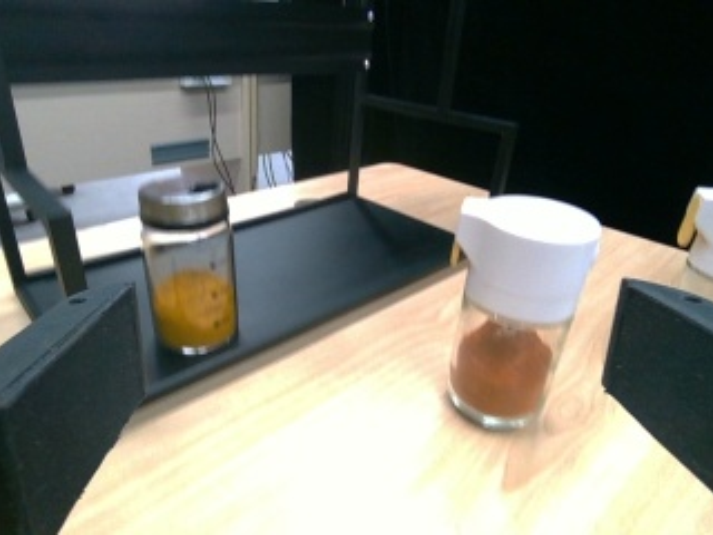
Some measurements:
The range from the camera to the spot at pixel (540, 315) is 0.267 meters.
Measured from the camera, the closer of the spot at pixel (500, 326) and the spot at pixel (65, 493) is the spot at pixel (65, 493).
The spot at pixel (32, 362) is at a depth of 0.060 meters.
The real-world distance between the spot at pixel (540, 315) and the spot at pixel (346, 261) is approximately 0.249 meters.
